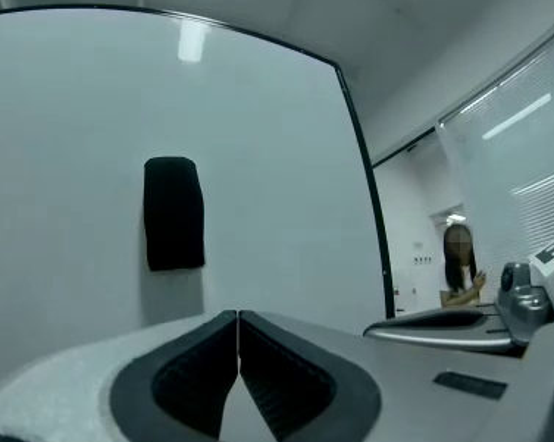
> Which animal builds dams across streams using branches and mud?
The beaver
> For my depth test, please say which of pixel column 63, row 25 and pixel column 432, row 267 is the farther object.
That's pixel column 432, row 267.
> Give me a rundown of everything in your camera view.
A large white board with a dark frame fills most of the view, and a black rounded block is on it. My gripper's dark-edged fingers are at the bottom, with a grey piece of equipment to the right. In the background on the right, a person with long dark hair stands near a glass partition with blinds.
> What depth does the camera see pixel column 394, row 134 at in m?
Maybe 1.902m.
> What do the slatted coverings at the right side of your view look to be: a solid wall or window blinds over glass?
Blinds over glass
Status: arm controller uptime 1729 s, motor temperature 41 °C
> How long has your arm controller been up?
1729 s
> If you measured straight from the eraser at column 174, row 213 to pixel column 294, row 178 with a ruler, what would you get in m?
Somewhere around 0.173m.
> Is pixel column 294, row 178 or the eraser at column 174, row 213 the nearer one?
The closer one is the eraser at column 174, row 213.
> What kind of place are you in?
I seem to be indoors in an office or lab-like room with white walls.
